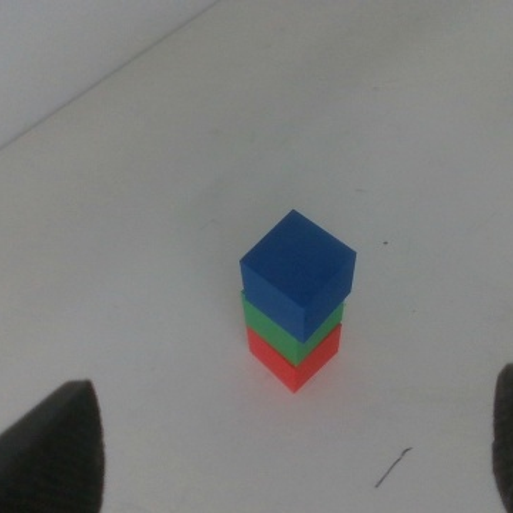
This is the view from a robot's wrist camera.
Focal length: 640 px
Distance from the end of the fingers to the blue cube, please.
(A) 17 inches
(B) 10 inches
(B)
